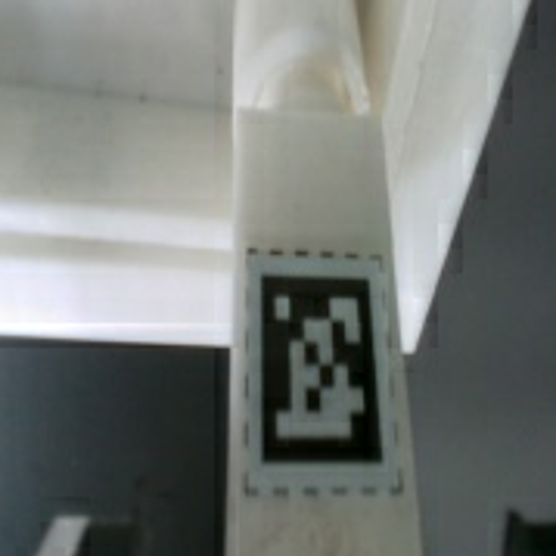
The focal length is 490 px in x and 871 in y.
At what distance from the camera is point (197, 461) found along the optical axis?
0.794ft

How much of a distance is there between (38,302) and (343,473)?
99 millimetres

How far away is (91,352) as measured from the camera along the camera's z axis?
7.88 inches

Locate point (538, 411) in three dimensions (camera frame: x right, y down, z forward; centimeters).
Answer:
(12.8, 3.7, 23.8)

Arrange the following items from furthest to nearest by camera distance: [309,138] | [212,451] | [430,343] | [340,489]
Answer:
[212,451], [430,343], [309,138], [340,489]

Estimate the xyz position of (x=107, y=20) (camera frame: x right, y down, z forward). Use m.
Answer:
(-0.045, -0.038, 0.133)

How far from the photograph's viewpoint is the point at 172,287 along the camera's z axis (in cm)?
14.1

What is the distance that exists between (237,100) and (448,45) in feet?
0.159

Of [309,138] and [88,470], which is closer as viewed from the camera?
[309,138]

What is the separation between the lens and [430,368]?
0.216 meters

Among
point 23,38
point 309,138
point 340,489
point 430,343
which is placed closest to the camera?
point 340,489

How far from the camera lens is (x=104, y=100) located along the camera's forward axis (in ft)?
0.468

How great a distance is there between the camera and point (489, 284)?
0.633 ft

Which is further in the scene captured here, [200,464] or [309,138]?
[200,464]

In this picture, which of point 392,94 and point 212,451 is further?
point 212,451

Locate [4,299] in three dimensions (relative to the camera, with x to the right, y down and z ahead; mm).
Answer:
(-76, 3, 139)

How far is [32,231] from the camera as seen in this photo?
0.130m

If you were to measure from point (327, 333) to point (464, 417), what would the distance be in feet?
0.569

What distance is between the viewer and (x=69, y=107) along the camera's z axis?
0.140 meters

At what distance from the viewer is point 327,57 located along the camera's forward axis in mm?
110
